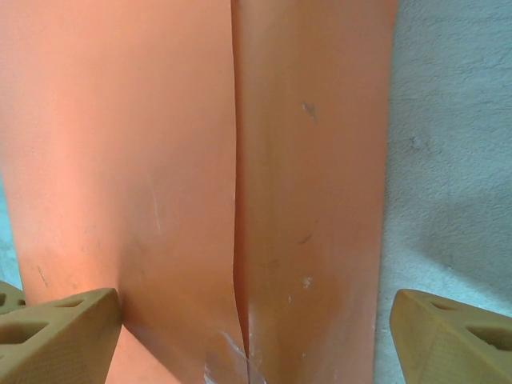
<question>Robot: what's my move to the paper at (312, 160) in my own frame, on all axes in cm? A rough figure will do.</question>
<answer>1 cm to the right, 5 cm up and 0 cm back</answer>
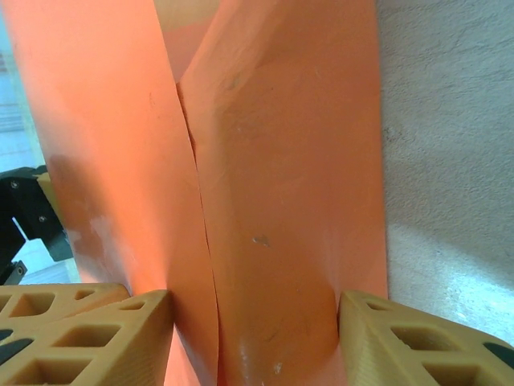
<question>Robot: what's my move to the paper at (273, 200) in my own frame, on all axes in cm? A rough figure will do.</question>
<answer>0 cm to the right, 4 cm up and 0 cm back</answer>
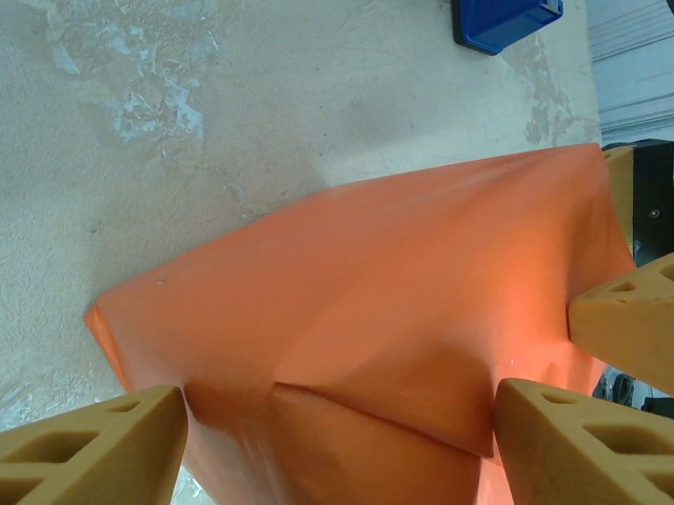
<question>Robot: what's my move to the blue tape dispenser at (506, 21) in my own frame, on all axes in cm? A rough figure will do.</question>
<answer>13 cm to the right, 9 cm up and 29 cm forward</answer>
